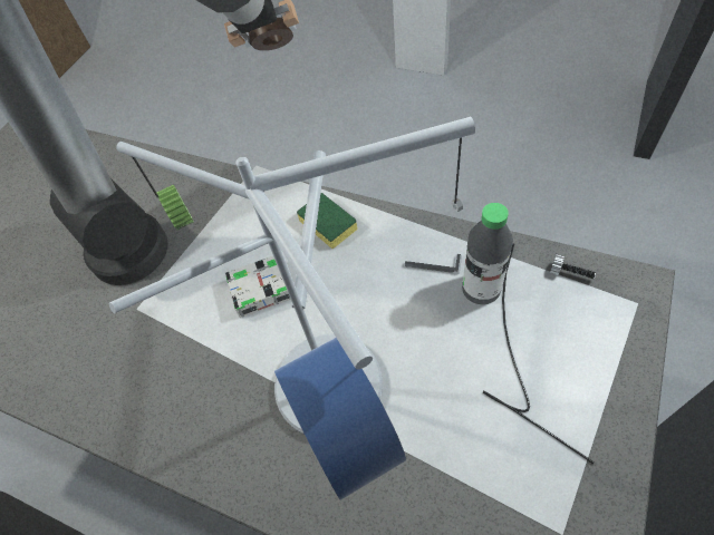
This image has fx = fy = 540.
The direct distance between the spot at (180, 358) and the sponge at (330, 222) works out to 30.4 cm.
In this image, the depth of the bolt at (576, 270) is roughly 76.8 cm.
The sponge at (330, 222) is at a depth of 84.8 cm.
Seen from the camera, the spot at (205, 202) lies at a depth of 93.5 cm.
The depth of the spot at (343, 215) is 85.3 cm.
